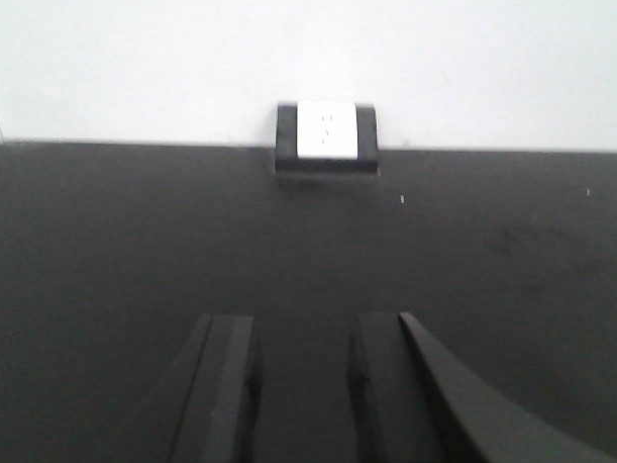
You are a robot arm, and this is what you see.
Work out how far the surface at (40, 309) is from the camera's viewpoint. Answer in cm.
47.4 cm or so.

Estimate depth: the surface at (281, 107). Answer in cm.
It's 73.3 cm away.

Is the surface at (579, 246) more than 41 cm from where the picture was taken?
yes

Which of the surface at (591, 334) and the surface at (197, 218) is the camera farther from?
The surface at (197, 218) is farther.

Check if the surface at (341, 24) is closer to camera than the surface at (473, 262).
no

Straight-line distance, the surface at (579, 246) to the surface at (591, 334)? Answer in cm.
Close to 14.5 cm.

